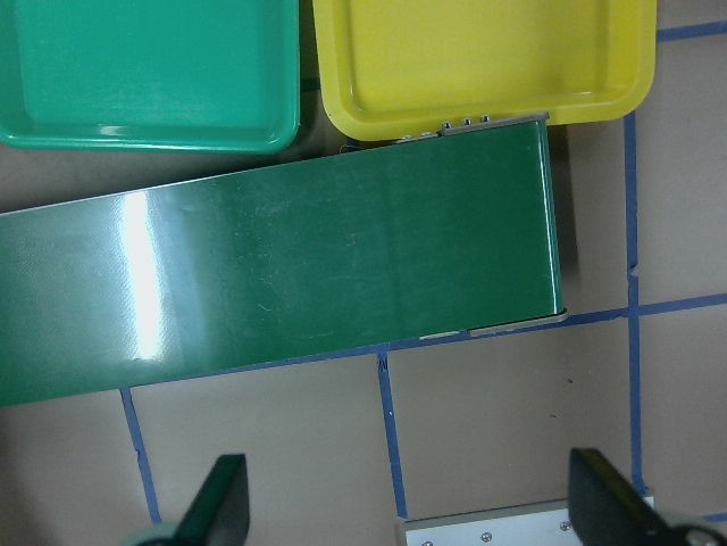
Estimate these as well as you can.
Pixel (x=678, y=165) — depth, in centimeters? Estimated at 46.0 cm.
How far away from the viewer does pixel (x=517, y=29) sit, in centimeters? Roughly 43.1 cm from the viewpoint.
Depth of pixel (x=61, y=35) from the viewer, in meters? Close to 0.425 m.
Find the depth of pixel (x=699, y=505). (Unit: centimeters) Roughly 53.9 cm from the viewpoint.
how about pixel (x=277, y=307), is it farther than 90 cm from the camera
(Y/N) N
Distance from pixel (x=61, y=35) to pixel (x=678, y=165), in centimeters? 52.9 cm or so.
